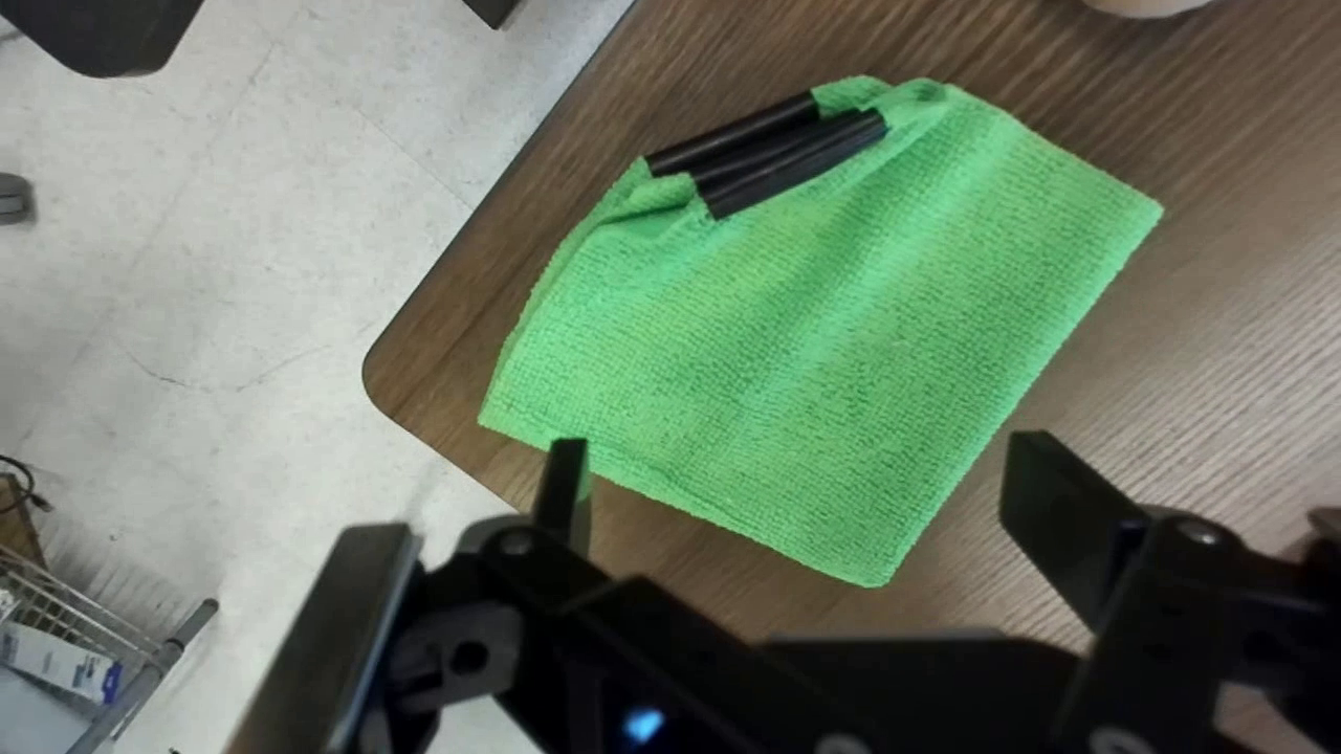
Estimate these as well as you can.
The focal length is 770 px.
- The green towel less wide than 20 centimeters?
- Yes.
